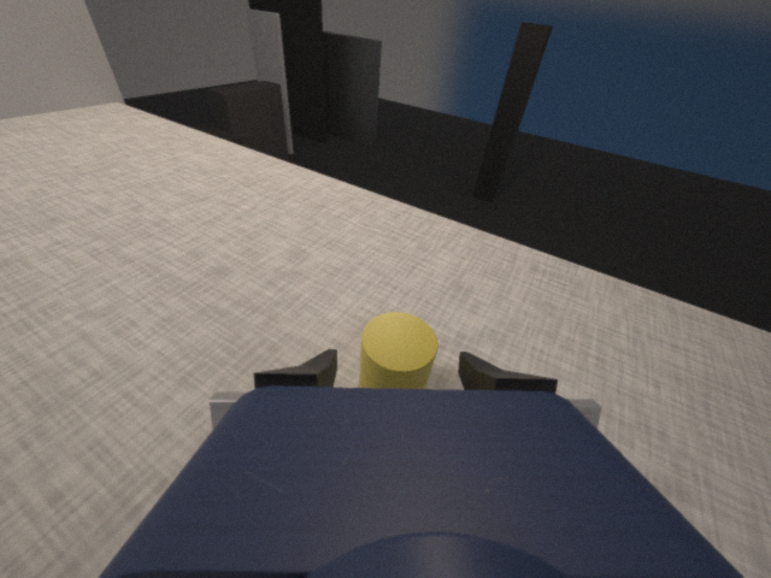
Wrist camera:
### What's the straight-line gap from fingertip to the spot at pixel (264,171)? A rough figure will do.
approximately 16 inches

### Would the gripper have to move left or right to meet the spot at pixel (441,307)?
right

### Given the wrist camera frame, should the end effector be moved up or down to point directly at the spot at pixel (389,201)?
up

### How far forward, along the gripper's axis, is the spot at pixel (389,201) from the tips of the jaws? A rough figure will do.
approximately 11 inches

